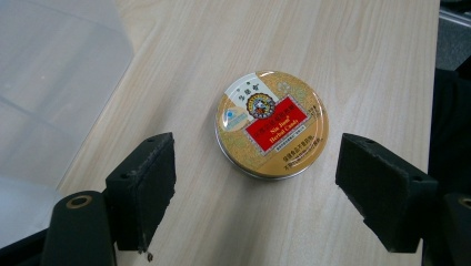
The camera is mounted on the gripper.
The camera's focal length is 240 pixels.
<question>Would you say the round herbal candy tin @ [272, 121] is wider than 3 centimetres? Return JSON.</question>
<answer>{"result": true}</answer>
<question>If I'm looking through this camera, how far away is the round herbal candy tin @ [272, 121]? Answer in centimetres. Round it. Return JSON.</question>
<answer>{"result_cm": 15}</answer>
